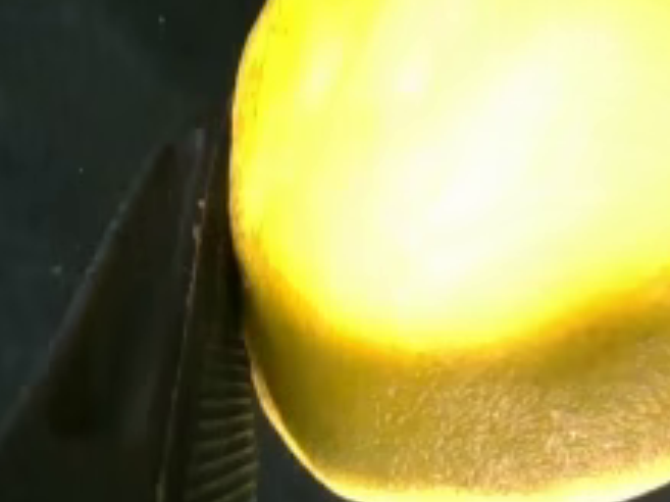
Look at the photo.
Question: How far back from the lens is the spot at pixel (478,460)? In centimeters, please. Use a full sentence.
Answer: Relative to the camera, the spot at pixel (478,460) sits at a depth of 9.4cm.

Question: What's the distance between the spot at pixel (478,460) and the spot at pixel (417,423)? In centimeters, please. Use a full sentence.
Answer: The estimated distance from the spot at pixel (417,423) to the spot at pixel (478,460) is 0.7cm.

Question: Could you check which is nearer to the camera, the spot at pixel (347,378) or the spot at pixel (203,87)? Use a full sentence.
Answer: Looking at the spot at pixel (347,378) and the spot at pixel (203,87), the camera sits closer to the spot at pixel (347,378).

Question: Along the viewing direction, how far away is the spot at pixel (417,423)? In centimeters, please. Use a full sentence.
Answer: The estimated depth of the spot at pixel (417,423) from the camera is 9.2cm.

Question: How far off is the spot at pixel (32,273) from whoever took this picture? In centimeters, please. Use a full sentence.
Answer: The spot at pixel (32,273) has a depth from the camera of 13.9cm.

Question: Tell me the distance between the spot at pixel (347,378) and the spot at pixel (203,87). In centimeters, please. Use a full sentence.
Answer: The distance from the spot at pixel (347,378) to the spot at pixel (203,87) is 4.6cm.

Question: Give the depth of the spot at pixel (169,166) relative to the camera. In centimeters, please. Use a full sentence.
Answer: Relative to the camera, the spot at pixel (169,166) sits at a depth of 10.6cm.

